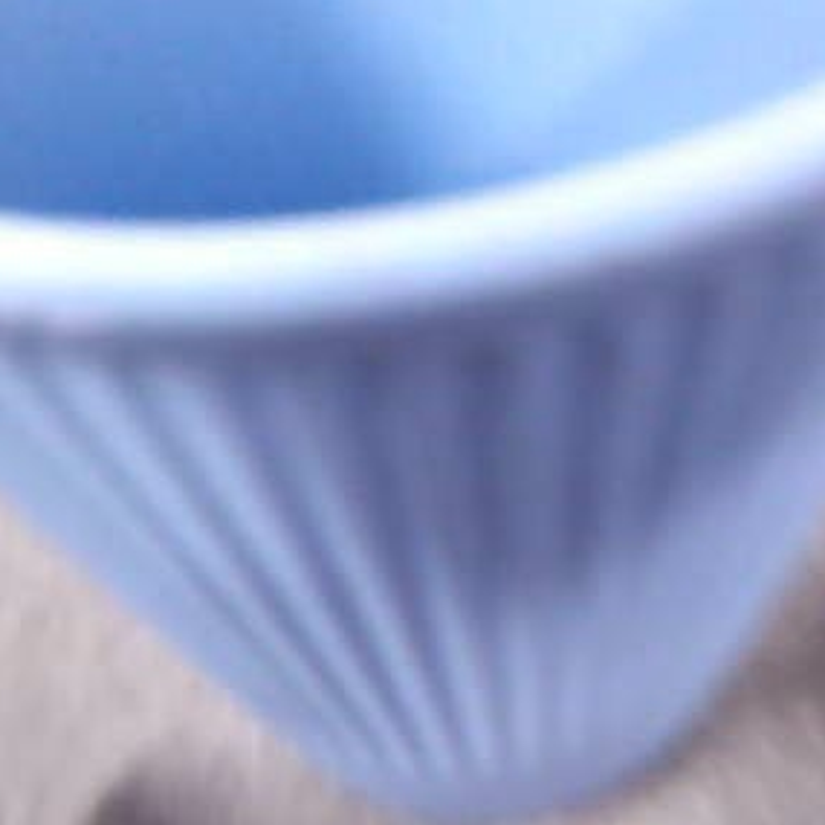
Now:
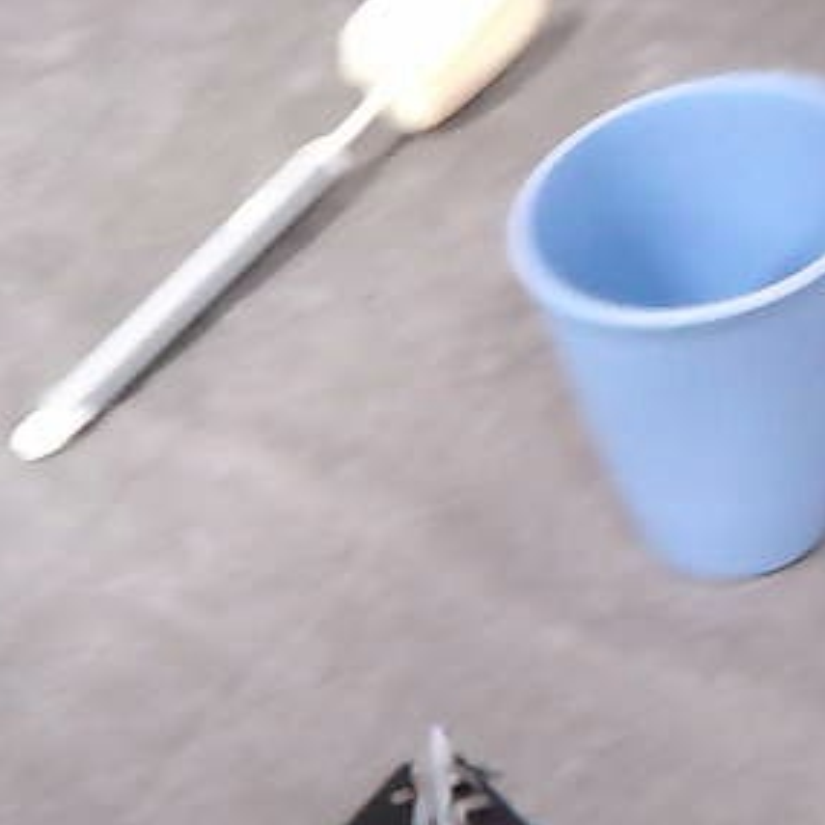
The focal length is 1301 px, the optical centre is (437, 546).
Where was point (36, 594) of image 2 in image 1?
out of view
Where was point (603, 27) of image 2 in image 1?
out of view
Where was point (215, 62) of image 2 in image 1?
out of view
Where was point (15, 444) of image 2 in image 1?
out of view
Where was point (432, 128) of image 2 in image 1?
out of view
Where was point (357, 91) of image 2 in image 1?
out of view
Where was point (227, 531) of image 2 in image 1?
out of view
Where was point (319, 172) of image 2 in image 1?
out of view
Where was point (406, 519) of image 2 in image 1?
out of view
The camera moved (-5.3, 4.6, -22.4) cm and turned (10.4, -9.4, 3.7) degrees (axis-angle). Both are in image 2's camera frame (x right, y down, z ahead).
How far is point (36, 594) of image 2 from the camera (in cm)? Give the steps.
Match in image 1: out of view, so can't triangulate
Estimated depth ≈ 42.1 cm
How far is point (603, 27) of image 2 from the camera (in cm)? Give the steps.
Match in image 1: out of view, so can't triangulate
Estimated depth ≈ 54.1 cm
